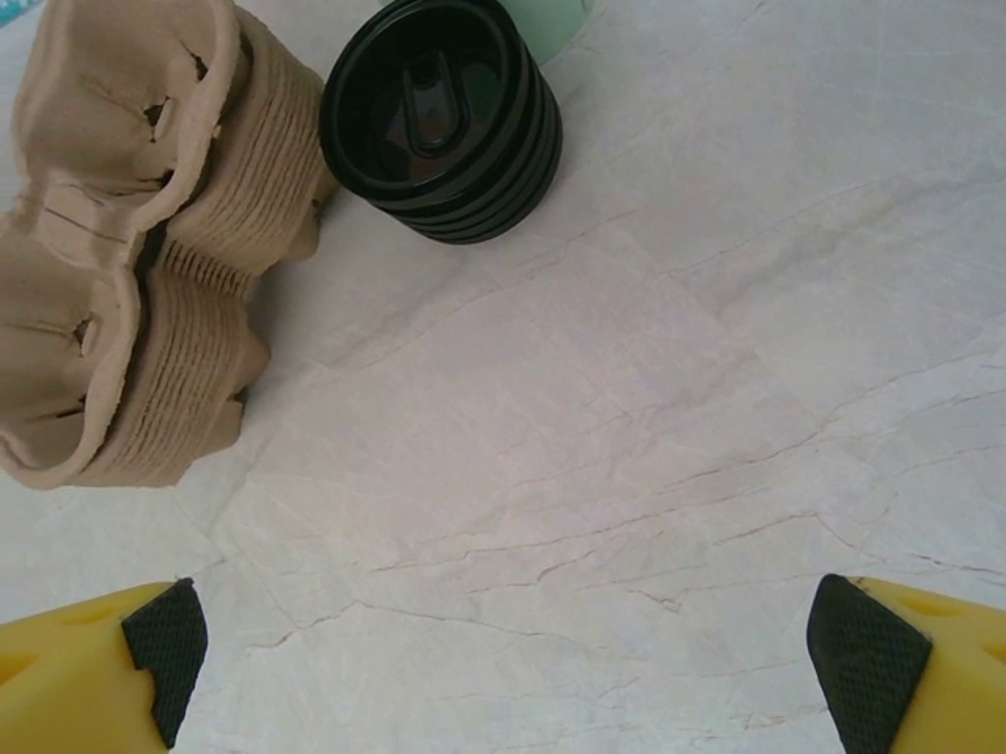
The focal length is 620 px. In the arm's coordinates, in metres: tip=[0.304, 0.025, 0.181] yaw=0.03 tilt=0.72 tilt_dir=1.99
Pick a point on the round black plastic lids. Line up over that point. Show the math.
Round black plastic lids: pixel (442, 118)
Where the gripper would land: (635, 541)
Error right in the image: about -0.062 m
Error up in the image: about 0.170 m
Image right, in the arm's axes = (cos(yaw), sin(yaw)) = (cos(0.03), sin(0.03)) = (1.000, 0.030)
Image up, in the arm's axes = (-sin(yaw), cos(yaw)) = (-0.030, 1.000)
Move = error right * image right + error up * image up = -0.062 * (1.000, 0.030) + 0.170 * (-0.030, 1.000) = (-0.067, 0.168) m
New position = tip + move = (0.304, 0.025) + (-0.067, 0.168) = (0.237, 0.193) m
Length of the move = sqrt((-0.067)^2 + 0.168^2) = 0.181 m
Lined up to begin with (within 0.02 m)? 0.181 >= 0.02, so no
